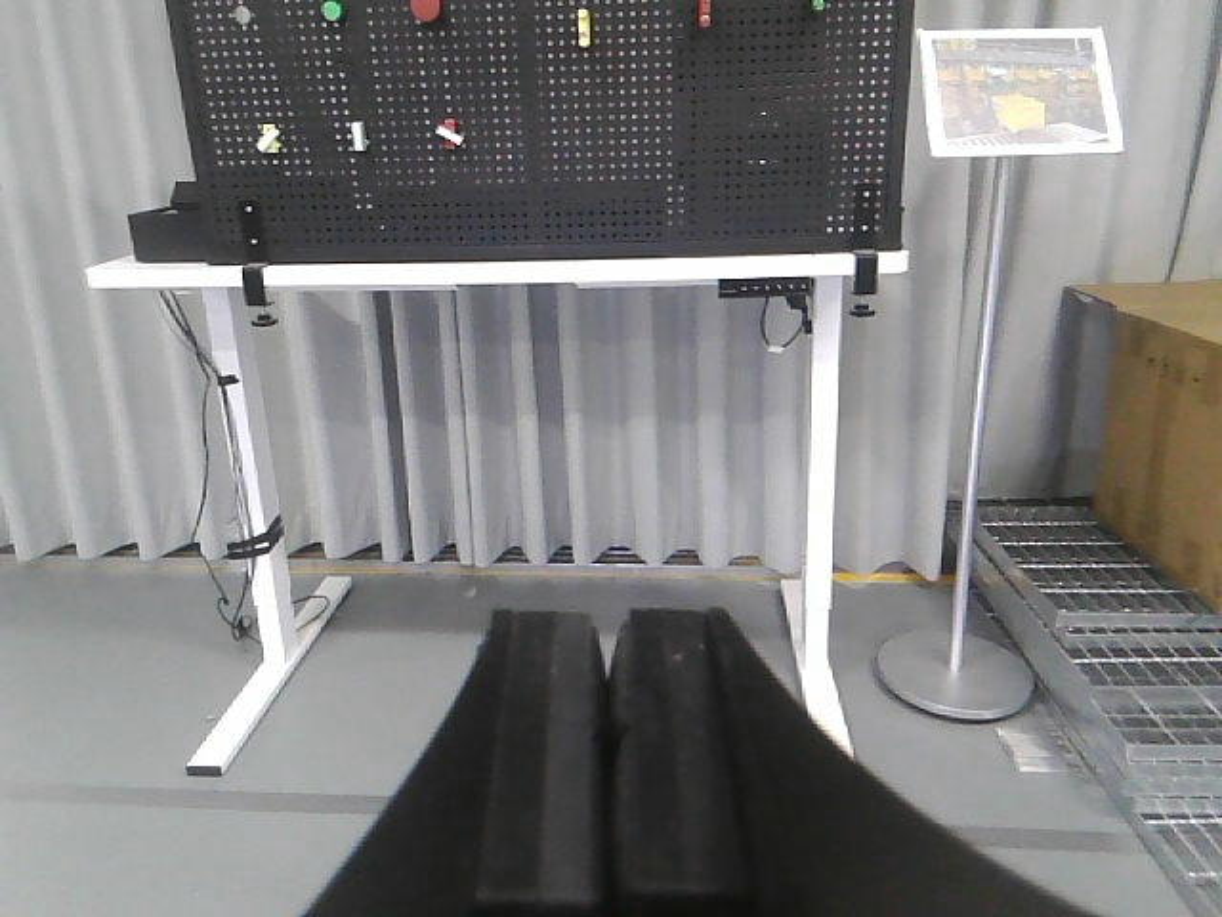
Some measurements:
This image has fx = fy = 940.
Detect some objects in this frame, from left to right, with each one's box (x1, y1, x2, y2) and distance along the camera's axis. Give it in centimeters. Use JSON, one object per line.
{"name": "gray curtain", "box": [0, 0, 1222, 575], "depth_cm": 213.2}
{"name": "black box", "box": [128, 181, 208, 262], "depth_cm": 140.9}
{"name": "black pegboard", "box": [168, 0, 913, 262], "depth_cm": 130.1}
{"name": "white small object", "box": [256, 124, 283, 155], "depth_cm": 131.5}
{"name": "white small object", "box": [349, 120, 369, 153], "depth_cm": 129.9}
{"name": "white sign stand", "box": [876, 29, 1123, 722], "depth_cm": 145.2}
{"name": "metal wire grate", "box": [976, 506, 1222, 915], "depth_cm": 158.7}
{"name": "brown cardboard box", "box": [1075, 281, 1222, 608], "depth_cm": 174.5}

